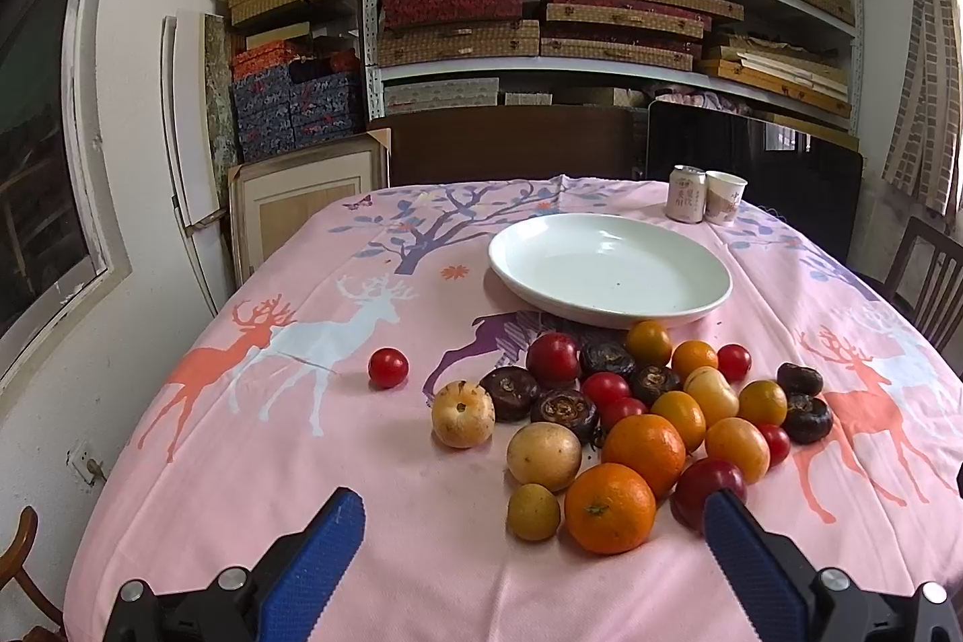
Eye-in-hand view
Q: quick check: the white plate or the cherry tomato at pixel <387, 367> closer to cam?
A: cherry tomato
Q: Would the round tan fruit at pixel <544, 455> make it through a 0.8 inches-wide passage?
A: No
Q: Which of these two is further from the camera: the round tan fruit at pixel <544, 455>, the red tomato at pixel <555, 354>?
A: red tomato
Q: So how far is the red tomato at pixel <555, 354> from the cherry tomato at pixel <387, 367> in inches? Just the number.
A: 4.8
